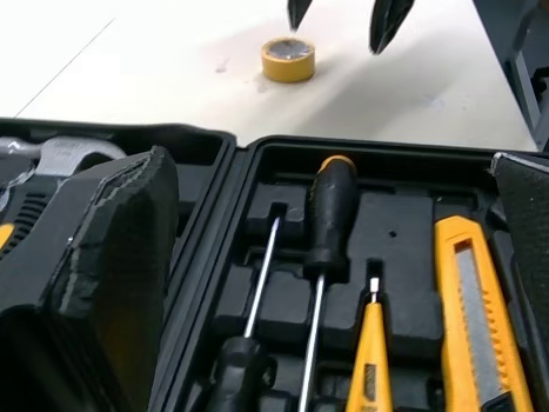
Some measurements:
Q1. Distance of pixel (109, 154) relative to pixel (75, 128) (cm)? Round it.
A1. I'd say 4 centimeters.

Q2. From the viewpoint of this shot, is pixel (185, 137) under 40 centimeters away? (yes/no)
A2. yes

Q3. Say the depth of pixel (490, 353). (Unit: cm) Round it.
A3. Roughly 18 centimeters.

